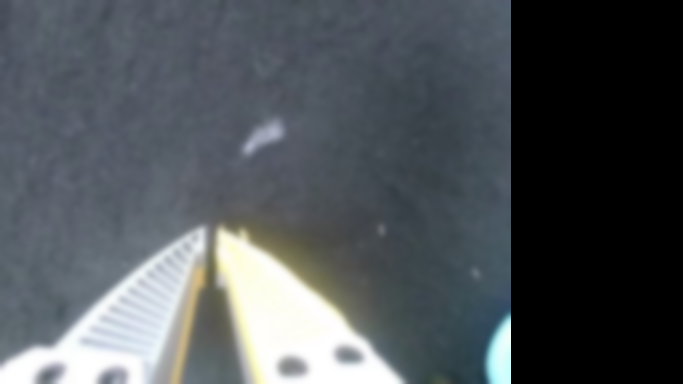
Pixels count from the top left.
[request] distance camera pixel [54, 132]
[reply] 14 centimetres
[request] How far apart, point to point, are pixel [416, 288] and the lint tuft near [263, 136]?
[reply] 8 centimetres
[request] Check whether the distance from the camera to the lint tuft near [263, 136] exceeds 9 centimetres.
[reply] Yes
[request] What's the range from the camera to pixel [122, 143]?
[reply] 14 centimetres
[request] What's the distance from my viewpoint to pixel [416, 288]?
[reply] 14 centimetres
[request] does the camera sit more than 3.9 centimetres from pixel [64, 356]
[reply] Yes
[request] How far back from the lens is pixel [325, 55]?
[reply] 14 centimetres
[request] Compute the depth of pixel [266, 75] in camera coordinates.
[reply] 14 centimetres
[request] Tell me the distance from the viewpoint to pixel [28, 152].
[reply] 14 centimetres
